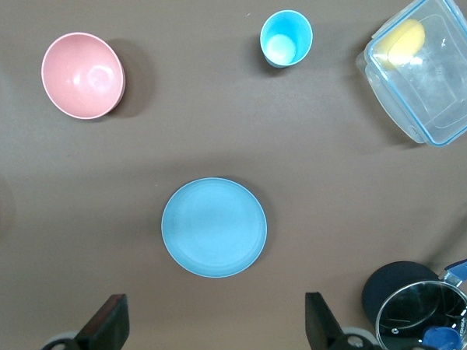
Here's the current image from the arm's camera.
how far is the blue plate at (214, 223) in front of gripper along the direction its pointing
429 mm
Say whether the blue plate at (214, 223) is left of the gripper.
yes
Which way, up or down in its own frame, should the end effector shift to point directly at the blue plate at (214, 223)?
down
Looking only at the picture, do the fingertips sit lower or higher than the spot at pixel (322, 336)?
higher
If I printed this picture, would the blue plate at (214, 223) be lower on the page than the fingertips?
no
